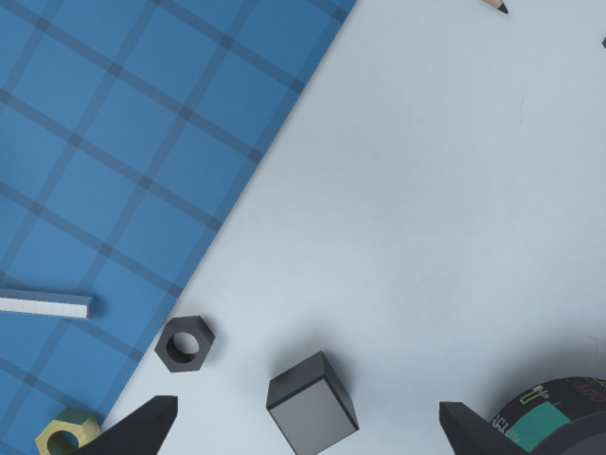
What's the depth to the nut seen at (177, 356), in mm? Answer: The nut seen at (177, 356) sits about 174 millimeters away.
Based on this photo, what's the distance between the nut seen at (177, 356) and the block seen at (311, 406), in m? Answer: It comes to 0.058 meters.
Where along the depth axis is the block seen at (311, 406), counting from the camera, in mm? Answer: Looks like 156 millimeters.
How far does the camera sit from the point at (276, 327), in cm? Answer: About 17.9 centimeters.
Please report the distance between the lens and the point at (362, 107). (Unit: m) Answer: The point at (362, 107) sits about 0.172 meters away.
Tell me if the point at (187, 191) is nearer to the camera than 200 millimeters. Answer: Yes.
